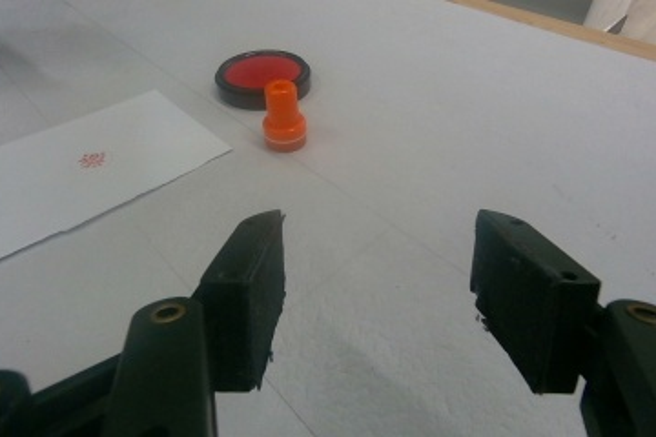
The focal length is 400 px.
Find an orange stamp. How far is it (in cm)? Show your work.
Position in the image: (283, 113)
Endpoints: (284, 81), (284, 152)
Span in the image = 152 - 81 = 71 px
True span ≈ 4.1 cm
Depth = focal length × true span / span in the image = 400 × 4.1 / 71 = 23.1 cm
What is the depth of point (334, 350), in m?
0.154
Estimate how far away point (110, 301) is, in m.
0.169
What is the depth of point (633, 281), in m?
0.176
